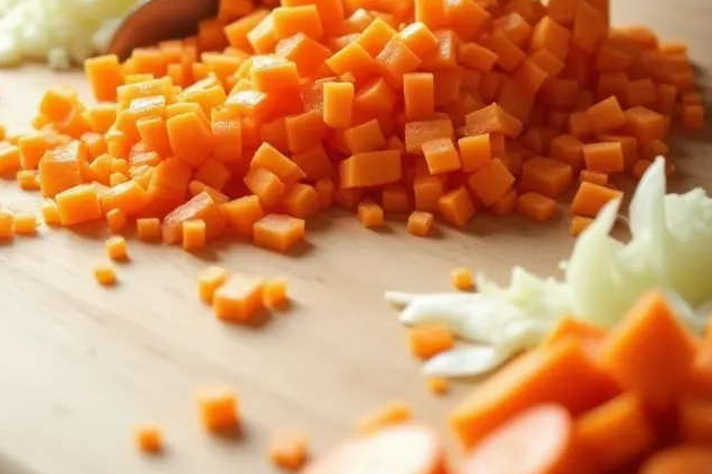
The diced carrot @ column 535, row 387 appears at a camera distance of 0.657 m.
